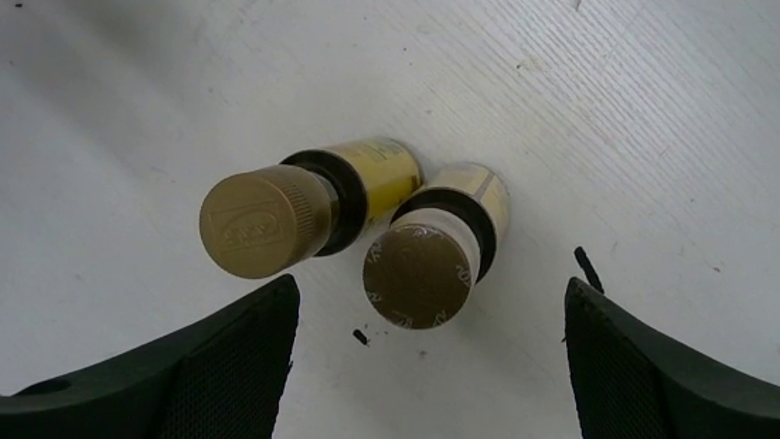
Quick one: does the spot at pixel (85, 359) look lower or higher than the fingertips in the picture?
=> lower
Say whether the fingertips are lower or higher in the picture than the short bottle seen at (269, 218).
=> lower
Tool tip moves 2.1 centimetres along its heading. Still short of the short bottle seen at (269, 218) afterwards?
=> nope
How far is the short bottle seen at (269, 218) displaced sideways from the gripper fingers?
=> 4.1 centimetres left
